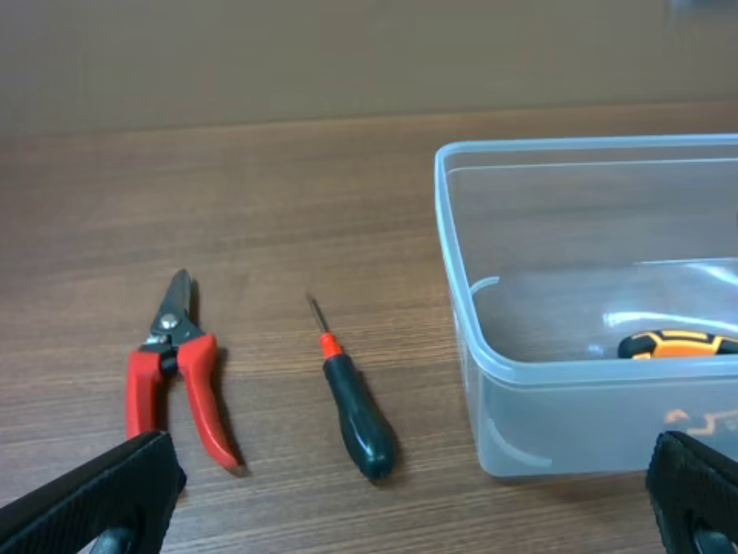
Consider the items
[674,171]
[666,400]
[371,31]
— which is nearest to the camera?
[666,400]

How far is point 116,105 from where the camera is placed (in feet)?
1.895

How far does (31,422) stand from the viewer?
0.294 metres

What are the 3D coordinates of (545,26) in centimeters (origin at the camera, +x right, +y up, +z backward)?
(19.5, 27.7, -53.5)

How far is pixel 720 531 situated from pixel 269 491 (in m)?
0.216

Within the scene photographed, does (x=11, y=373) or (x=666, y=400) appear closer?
(x=666, y=400)

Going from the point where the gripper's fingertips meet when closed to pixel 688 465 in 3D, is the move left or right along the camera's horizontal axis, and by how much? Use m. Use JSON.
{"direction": "right", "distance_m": 0.044}

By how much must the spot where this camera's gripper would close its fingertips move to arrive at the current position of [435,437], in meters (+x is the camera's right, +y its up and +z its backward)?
(0.028, -0.052, -0.169)

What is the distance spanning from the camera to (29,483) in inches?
10.41

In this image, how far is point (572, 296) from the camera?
33.8 centimetres

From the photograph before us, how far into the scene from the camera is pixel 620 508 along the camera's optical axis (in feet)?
0.739

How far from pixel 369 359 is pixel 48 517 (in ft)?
0.805

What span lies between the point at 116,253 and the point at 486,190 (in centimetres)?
29.3

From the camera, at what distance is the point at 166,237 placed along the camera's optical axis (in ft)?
1.391

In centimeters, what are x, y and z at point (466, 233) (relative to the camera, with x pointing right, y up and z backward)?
(6.7, 3.0, -33.6)

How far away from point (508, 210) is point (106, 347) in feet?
0.899

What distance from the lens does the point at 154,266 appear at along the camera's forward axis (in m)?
0.396

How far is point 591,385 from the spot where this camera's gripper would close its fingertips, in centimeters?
10.5

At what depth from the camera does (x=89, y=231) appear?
1.441ft

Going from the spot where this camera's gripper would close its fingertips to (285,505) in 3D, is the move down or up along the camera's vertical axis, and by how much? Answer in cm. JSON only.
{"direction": "down", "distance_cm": 7.6}

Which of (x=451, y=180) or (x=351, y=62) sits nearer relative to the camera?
(x=451, y=180)

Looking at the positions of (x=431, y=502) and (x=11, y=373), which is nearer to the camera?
(x=431, y=502)

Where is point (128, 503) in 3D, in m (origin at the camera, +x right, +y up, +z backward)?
(-0.038, -0.036, -0.084)

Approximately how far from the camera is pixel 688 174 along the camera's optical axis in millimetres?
308

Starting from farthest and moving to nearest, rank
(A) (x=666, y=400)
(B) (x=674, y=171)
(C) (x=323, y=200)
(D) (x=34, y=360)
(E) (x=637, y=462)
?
(C) (x=323, y=200), (D) (x=34, y=360), (B) (x=674, y=171), (E) (x=637, y=462), (A) (x=666, y=400)

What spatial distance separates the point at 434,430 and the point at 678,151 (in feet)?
0.758

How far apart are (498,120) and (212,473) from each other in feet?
1.556
